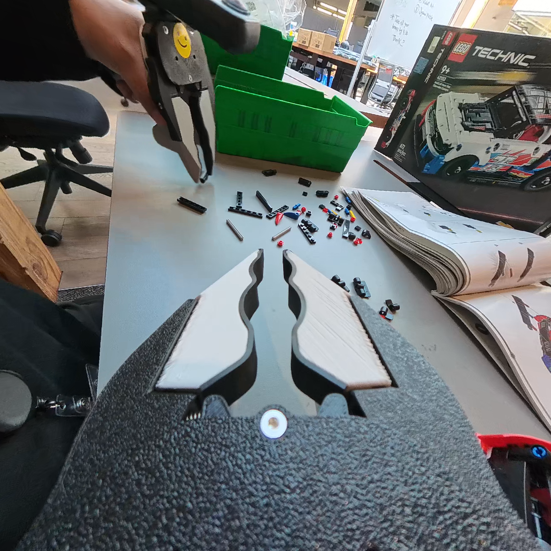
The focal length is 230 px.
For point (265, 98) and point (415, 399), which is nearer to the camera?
point (415, 399)

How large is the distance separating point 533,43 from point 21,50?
0.711 m

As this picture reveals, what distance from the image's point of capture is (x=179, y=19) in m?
0.209

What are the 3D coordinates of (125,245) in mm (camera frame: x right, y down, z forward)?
(-153, -31, 235)

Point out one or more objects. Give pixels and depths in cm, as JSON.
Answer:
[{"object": "open instruction booklet", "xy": [447, 253], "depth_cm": 26.9}, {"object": "office chair", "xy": [50, 119], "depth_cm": 78.3}]

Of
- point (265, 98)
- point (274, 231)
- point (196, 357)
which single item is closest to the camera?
point (196, 357)

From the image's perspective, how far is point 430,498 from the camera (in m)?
0.041

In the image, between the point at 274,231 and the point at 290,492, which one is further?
the point at 274,231

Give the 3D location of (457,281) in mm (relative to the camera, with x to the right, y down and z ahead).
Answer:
(205, 7, 261)

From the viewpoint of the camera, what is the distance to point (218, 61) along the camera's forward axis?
1.721ft

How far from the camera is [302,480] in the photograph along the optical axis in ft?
0.142

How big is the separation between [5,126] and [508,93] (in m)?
1.337

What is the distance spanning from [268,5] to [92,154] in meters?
1.673

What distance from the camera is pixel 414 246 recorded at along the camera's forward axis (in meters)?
0.304

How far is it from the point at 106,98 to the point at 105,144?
1.148 m

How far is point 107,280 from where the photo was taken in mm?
204

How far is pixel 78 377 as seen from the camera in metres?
0.139

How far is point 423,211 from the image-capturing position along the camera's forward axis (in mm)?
433
